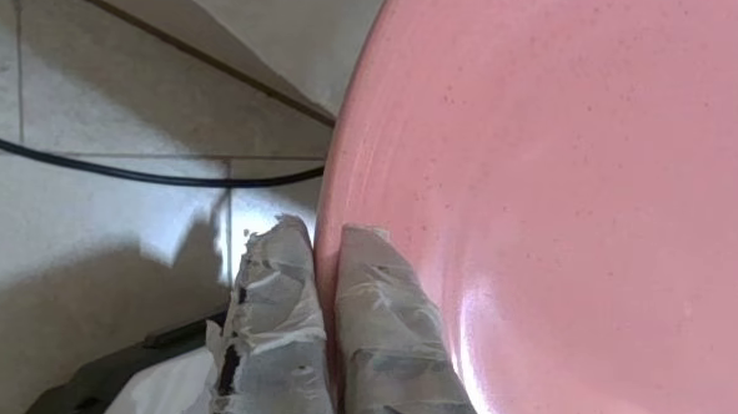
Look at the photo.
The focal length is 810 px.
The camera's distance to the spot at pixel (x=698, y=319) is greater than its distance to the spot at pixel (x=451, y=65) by 3.3 centimetres.
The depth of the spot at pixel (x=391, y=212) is 15.5 centimetres.
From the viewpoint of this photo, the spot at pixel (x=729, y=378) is 19.8 centimetres away.
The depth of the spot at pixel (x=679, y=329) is 19.3 centimetres.
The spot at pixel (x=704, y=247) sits 19.6 centimetres from the camera.
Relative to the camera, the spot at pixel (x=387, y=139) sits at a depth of 15.1 centimetres.
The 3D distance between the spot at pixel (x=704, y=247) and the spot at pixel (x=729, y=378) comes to 3.2 centimetres.
